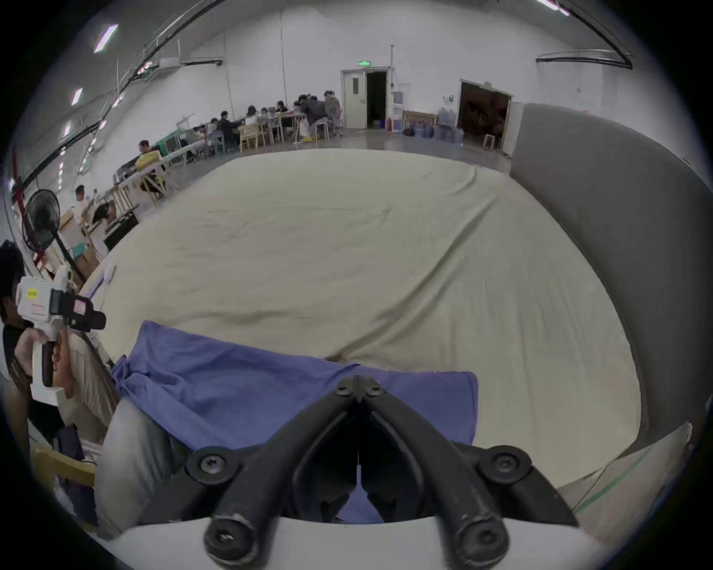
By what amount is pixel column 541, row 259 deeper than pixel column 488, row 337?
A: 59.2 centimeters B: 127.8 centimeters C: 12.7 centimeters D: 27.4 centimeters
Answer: C: 12.7 centimeters
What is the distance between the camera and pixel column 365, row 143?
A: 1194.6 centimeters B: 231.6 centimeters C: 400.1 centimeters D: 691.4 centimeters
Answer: C: 400.1 centimeters
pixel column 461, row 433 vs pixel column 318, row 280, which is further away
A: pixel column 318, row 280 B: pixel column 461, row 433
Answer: A: pixel column 318, row 280
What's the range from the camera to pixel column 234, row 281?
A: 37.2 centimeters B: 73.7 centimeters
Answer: A: 37.2 centimeters
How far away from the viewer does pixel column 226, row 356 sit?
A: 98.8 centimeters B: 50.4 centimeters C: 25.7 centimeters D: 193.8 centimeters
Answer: C: 25.7 centimeters
